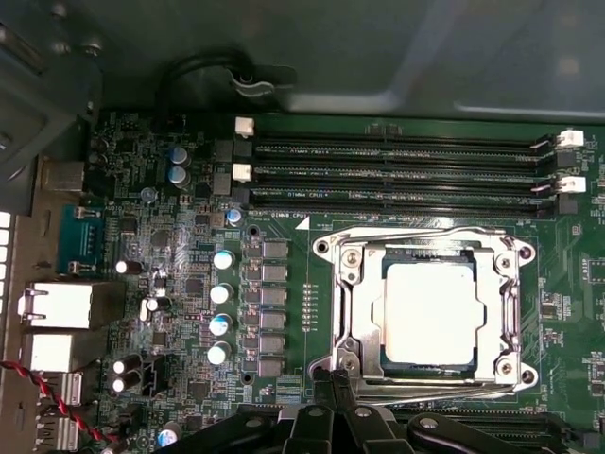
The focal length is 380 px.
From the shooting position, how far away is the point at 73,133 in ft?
0.551

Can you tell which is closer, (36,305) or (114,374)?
(36,305)

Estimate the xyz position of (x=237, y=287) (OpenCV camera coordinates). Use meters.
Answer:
(-0.029, 0.025, 0.171)

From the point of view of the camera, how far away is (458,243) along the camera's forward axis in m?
0.170

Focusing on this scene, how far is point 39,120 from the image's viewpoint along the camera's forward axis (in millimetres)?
116

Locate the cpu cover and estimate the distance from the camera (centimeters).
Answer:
[352,303], 16.6 centimeters

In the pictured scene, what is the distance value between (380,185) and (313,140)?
38 millimetres

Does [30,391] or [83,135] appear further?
[83,135]

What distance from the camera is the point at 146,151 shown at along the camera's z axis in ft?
0.581

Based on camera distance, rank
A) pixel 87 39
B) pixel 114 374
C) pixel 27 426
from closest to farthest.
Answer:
pixel 87 39
pixel 27 426
pixel 114 374

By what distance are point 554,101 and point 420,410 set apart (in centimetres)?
14.8

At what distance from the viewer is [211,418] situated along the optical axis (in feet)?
0.541

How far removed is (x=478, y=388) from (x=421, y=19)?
0.495 feet

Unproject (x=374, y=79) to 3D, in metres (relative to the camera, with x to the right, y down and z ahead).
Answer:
(0.030, -0.063, 0.153)

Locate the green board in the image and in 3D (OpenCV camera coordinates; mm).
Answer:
(190, 285), at (-51, 24, 171)

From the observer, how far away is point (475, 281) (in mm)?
165

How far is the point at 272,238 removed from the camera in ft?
0.568

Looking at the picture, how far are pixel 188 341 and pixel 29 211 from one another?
0.273ft

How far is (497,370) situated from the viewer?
6.38 inches
